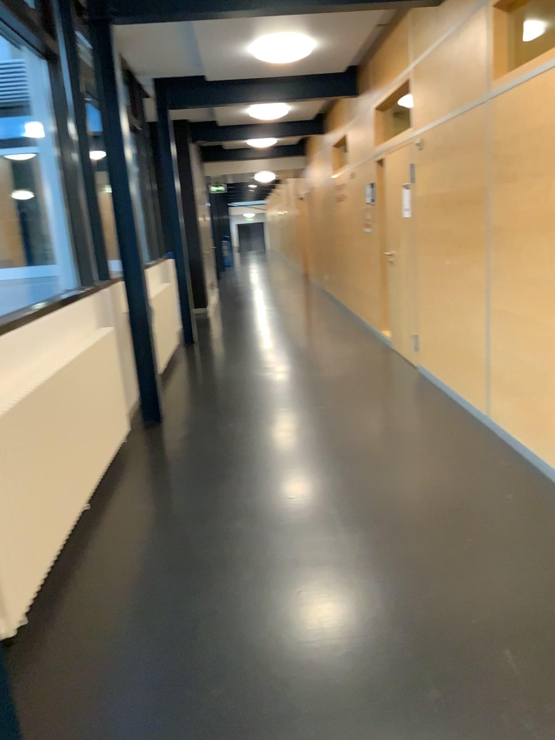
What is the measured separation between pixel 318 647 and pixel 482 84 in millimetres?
3281

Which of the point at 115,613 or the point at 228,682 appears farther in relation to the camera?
the point at 115,613

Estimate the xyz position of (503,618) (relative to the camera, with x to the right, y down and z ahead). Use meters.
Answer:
(0.81, 0.91, 2.18)

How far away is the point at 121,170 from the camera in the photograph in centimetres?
448

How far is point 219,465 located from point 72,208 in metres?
2.04

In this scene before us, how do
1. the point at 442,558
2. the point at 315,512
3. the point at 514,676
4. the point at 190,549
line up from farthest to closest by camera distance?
1. the point at 315,512
2. the point at 190,549
3. the point at 442,558
4. the point at 514,676

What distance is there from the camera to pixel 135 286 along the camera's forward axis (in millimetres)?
4660

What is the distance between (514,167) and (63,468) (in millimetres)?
2777

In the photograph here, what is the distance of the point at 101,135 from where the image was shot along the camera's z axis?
4.41 meters

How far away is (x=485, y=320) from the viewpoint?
3875 mm

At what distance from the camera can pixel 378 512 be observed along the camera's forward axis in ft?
9.99

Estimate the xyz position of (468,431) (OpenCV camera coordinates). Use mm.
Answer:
(1284, 461, 4109)

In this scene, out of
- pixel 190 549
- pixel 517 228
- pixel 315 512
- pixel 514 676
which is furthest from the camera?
pixel 517 228

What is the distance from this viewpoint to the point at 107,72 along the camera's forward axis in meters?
4.29

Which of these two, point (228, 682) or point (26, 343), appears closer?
point (228, 682)

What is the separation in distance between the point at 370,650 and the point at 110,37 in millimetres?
4215

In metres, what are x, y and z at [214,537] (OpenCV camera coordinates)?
(-0.30, 0.83, 2.91)

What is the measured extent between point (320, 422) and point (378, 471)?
0.94m

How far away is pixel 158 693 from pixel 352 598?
0.80 meters

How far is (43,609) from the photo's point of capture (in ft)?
7.99

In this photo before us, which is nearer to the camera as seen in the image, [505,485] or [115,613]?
[115,613]

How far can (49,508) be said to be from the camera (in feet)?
8.70

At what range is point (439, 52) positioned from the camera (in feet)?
14.3
